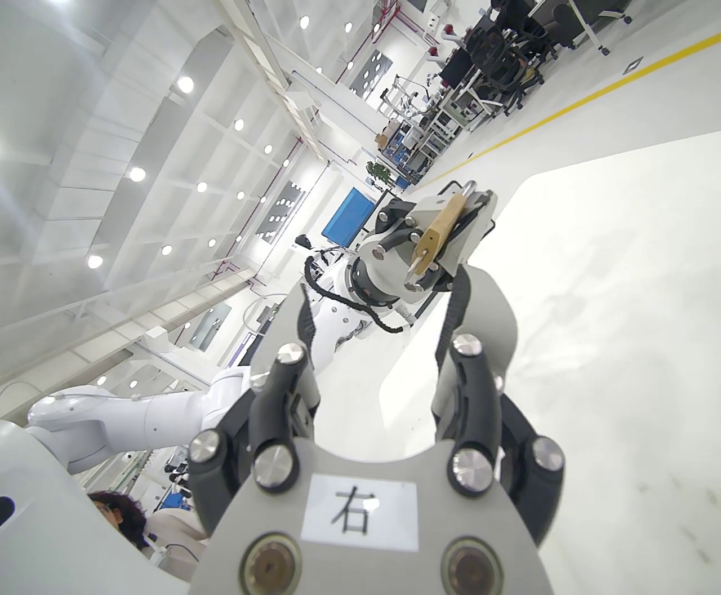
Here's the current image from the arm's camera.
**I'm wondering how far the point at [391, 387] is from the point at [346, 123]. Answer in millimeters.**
The actual distance between the point at [346, 123] and the point at [391, 387] is close to 6879 mm.

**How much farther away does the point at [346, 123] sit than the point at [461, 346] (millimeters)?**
The point at [346, 123] is more remote from the camera than the point at [461, 346] by 6082 mm.

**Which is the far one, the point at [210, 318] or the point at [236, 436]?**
For the point at [210, 318] versus the point at [236, 436], the deeper object is the point at [210, 318].

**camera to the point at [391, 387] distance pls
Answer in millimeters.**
The camera is separated from the point at [391, 387] by 605 mm.

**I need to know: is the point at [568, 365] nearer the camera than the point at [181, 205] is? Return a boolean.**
True

